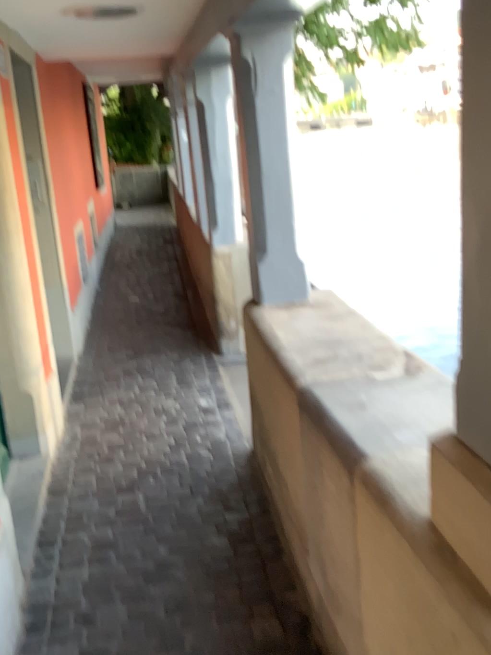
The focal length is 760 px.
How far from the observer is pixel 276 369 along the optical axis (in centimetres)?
251

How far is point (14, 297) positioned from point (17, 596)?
155 cm

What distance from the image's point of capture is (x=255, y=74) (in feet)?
9.92

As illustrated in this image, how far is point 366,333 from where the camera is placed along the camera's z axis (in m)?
2.74

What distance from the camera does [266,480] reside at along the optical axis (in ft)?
9.97

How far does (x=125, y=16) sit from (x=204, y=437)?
2.08 metres

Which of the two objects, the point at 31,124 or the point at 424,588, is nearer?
the point at 424,588

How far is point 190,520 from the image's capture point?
9.85ft

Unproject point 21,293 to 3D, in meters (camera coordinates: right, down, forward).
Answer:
(-1.05, -0.16, 3.55)

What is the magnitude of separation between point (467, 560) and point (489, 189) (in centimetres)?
60

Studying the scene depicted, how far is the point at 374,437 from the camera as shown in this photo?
1825 mm

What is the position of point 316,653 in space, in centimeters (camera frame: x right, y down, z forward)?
(21, 95, 220)

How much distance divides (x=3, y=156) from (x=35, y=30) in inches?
31.1

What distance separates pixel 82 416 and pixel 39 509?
3.66ft

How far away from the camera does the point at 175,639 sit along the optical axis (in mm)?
2273

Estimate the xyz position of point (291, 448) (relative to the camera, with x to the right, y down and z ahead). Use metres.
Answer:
(0.15, 0.38, 2.41)

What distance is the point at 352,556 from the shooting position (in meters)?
1.80

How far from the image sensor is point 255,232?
3.20 m

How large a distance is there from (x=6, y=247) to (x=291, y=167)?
4.54 ft
